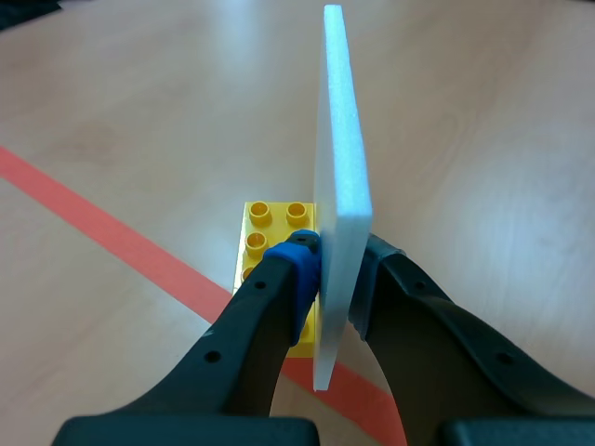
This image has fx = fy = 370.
> How far is the yellow brick at pixel (275, 229) from me, looking through this camera (centimetres)?
Measured from the camera, the yellow brick at pixel (275, 229) is 16.9 cm away.
> What is the distance between the camera and the point at (178, 168) (centimetres)?
From the viewpoint of this photo, the point at (178, 168) is 25.5 cm away.
> Depth estimate for the point at (245, 366), please. In centimetres, please.
The point at (245, 366) lies at roughly 6.8 cm from the camera.
> please estimate depth for the card at pixel (342, 185)
In centimetres, please.
The card at pixel (342, 185) is at a depth of 7.3 cm.
